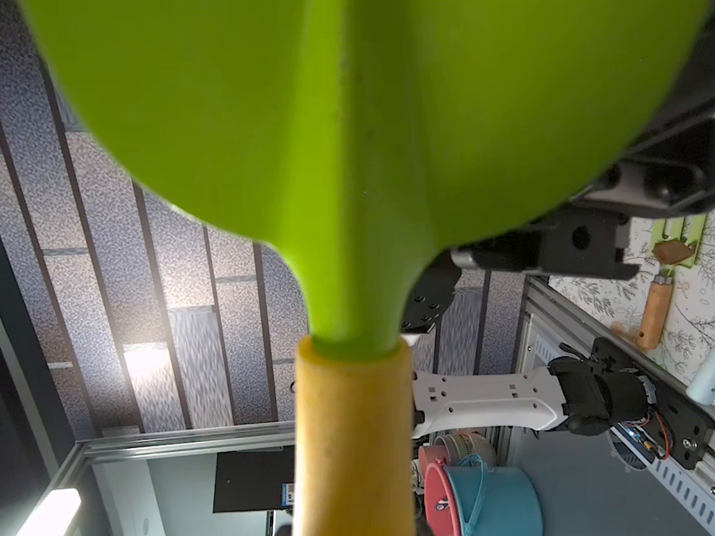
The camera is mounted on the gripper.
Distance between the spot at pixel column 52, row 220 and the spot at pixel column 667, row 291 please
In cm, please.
~86.9 centimeters

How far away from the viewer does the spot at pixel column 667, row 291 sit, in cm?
52.0 centimeters from the camera.

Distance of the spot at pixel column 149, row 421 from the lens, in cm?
Depth: 82.1 centimeters.

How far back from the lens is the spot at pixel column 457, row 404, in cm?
Estimated at 48.4 centimeters.

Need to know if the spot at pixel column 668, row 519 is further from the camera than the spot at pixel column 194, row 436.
no

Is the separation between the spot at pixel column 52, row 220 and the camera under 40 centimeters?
no

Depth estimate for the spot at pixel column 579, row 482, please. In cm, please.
Depth: 70.7 centimeters.

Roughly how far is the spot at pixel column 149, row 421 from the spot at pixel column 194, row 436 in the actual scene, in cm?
It comes to 9.2 centimeters.

